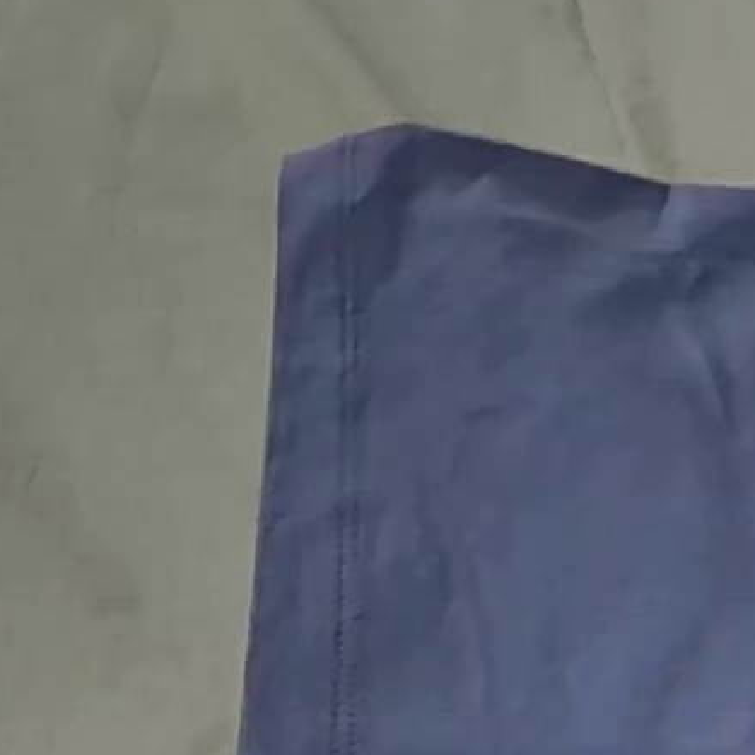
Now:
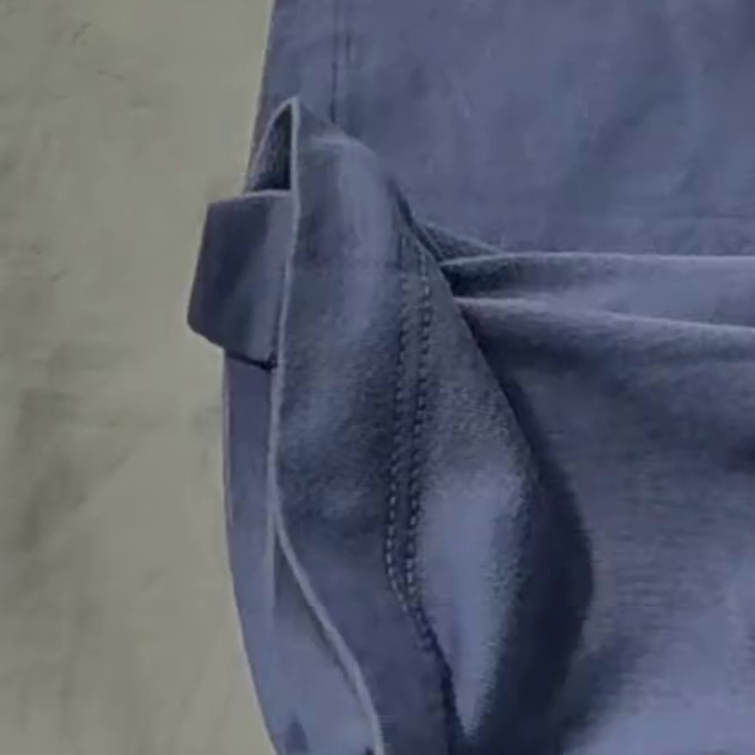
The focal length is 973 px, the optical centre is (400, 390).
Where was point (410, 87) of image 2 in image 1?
[432, 592]
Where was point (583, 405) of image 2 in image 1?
out of view
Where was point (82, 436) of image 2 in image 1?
out of view
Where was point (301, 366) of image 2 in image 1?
out of view
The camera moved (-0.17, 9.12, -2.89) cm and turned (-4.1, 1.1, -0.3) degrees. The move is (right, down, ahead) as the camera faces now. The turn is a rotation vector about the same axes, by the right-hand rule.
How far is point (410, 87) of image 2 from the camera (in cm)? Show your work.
Match in image 1: (432, 592)
Lens distortion: too large to triangulate
Depth by eye ≈ 20.9 cm
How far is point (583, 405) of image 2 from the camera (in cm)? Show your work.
Match in image 1: out of view, so can't triangulate
Depth by eye ≈ 15.6 cm
